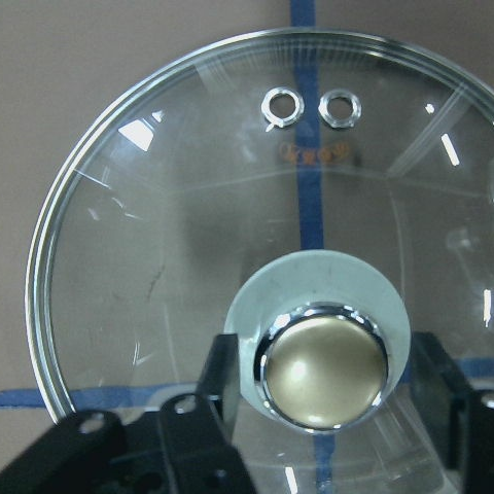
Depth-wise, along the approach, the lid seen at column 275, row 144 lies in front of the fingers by 6 cm.
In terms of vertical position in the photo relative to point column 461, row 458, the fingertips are further up.
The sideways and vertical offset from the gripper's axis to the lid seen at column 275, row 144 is 2 cm left and 7 cm up.
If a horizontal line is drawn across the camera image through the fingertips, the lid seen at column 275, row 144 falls above it.
